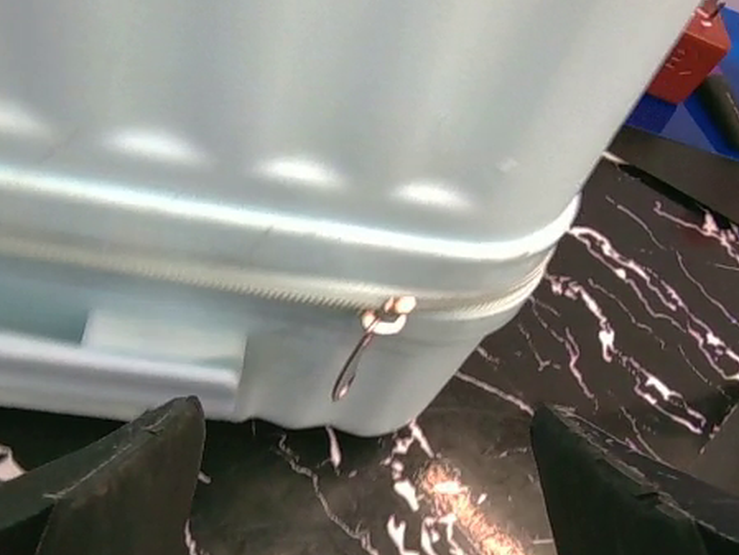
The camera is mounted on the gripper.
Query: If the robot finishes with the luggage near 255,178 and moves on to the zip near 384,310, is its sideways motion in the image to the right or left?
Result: Right.
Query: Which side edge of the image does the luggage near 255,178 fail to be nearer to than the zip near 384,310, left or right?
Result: Right.
